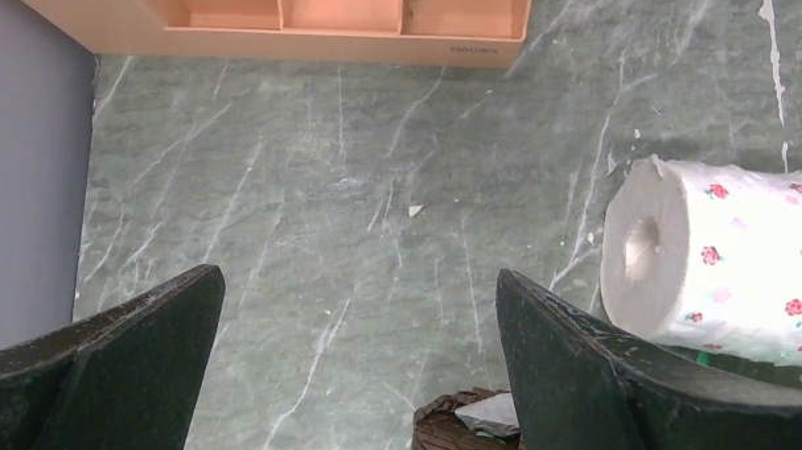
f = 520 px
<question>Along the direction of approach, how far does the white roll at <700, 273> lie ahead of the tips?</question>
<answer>About 0.060 metres.</answer>
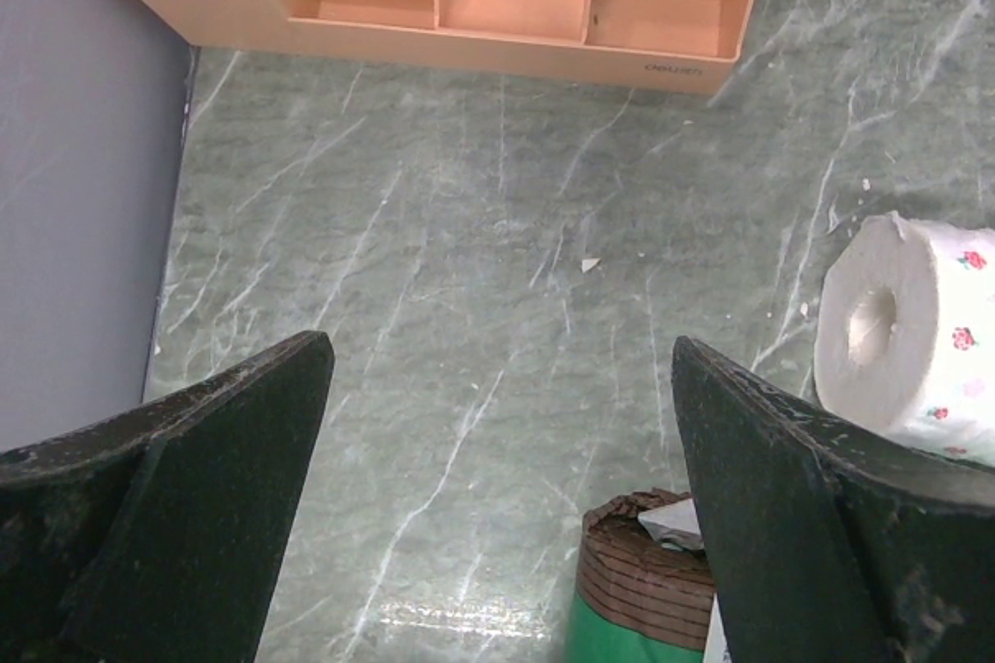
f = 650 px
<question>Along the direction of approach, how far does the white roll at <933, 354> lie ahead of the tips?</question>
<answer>About 0.058 metres.</answer>
